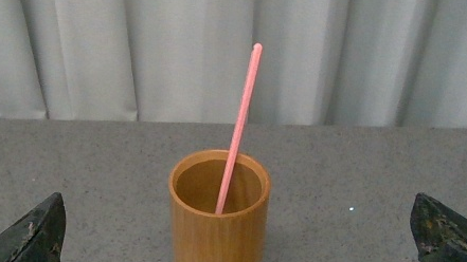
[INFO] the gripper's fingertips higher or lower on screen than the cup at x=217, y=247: higher
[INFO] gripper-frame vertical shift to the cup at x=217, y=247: down 18 cm
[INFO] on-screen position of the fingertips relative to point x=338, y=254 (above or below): above
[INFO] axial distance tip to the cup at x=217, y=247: 15 cm
